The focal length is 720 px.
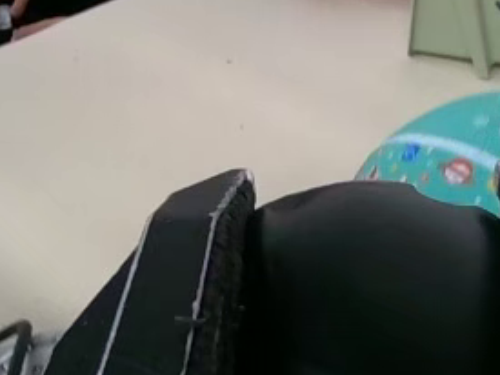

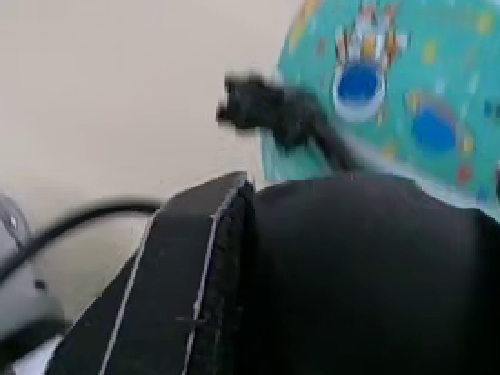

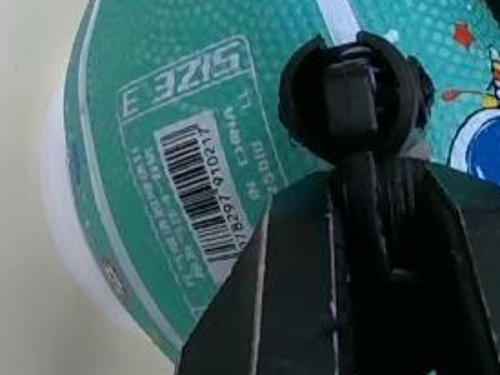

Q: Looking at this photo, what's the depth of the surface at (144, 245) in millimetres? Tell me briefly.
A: Around 142 millimeters.
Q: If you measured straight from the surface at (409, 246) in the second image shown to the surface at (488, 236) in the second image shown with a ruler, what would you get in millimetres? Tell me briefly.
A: My estimate is 12 millimeters.
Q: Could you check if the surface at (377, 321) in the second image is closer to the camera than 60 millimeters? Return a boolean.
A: false
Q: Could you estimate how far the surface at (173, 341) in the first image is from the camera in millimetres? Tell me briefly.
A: 62 millimeters or so.
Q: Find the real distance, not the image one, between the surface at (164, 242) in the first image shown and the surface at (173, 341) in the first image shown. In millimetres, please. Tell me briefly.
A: 13 millimeters or so.
